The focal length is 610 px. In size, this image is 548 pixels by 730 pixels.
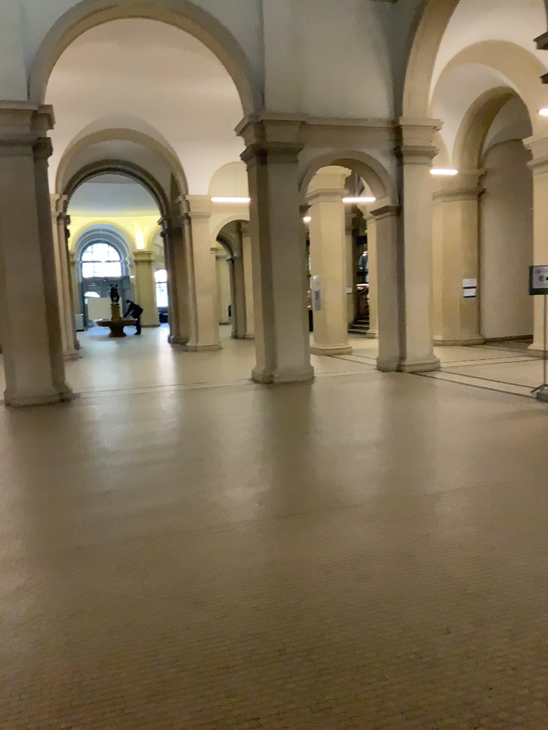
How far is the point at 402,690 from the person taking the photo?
2.36 meters

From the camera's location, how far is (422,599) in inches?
119

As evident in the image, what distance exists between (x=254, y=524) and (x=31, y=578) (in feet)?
4.61

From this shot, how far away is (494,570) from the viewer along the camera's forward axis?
10.8 feet

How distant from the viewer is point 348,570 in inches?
132

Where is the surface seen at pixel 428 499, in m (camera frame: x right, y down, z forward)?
(1.13, 1.03, 4.40)

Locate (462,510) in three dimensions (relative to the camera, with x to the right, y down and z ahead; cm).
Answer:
(130, 105, 415)

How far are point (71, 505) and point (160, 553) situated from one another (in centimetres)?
122

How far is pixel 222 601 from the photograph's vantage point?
3.07m

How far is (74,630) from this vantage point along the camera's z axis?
2850 millimetres

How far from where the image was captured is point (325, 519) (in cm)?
413

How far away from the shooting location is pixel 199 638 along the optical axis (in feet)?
9.02

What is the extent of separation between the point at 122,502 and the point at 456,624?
2.68 m

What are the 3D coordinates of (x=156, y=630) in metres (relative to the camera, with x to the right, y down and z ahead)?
(-0.54, 1.28, 2.83)

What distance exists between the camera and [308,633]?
109 inches
